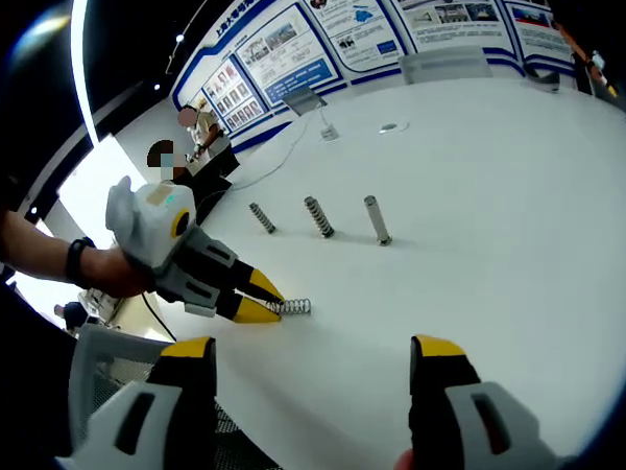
Of the two, the spot at pixel x=400, y=88 and the spot at pixel x=222, y=376, which is closest to the camera?
Answer: The spot at pixel x=222, y=376
Taking 38 centimetres as the threshold, is the spot at pixel x=198, y=288 beyond it from the camera?
Answer: No
For my depth test, please say which of the spot at pixel x=140, y=313 and the spot at pixel x=183, y=77 is the farther object.
Answer: The spot at pixel x=183, y=77
Please identify which of the spot at pixel x=175, y=324 and the spot at pixel x=138, y=316 is nearest the camera.
Answer: The spot at pixel x=175, y=324
Give an estimate of the distance between the spot at pixel x=138, y=316 and the spot at pixel x=183, y=77.
Answer: Approx. 407.6 centimetres
